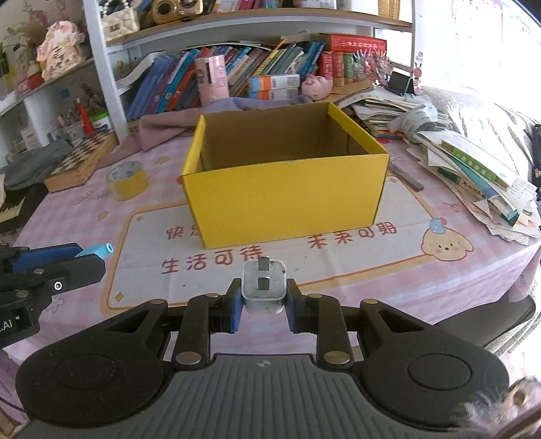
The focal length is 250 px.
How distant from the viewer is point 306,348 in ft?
0.79

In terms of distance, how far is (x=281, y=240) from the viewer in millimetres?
343

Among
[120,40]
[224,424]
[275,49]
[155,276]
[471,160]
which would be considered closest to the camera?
[224,424]

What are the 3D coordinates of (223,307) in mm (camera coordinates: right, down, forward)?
(-16, 33, 97)

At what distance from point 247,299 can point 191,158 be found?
0.23 meters

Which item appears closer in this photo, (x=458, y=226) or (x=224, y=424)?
(x=224, y=424)

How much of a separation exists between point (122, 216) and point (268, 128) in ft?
1.03

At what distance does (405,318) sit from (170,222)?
37.4cm

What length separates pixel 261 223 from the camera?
316 mm

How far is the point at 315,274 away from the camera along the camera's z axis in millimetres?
299

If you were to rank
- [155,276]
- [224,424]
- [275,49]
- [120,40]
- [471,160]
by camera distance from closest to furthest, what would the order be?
[224,424]
[155,276]
[471,160]
[120,40]
[275,49]

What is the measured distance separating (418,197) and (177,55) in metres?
0.75

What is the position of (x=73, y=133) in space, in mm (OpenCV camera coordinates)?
(-753, -367, 749)

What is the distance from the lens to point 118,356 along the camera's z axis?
5.0cm

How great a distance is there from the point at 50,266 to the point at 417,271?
0.37m

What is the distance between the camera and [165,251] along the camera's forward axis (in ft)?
1.13

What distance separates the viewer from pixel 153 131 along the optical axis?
61.3 cm

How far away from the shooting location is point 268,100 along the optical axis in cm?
68.7

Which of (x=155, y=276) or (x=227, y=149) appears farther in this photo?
(x=227, y=149)

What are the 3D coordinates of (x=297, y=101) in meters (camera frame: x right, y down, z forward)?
(0.102, -0.359, 0.666)

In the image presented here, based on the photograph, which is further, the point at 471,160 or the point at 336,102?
the point at 336,102

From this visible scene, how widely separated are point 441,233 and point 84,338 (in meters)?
0.43

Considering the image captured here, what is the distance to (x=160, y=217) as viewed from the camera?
0.40 metres
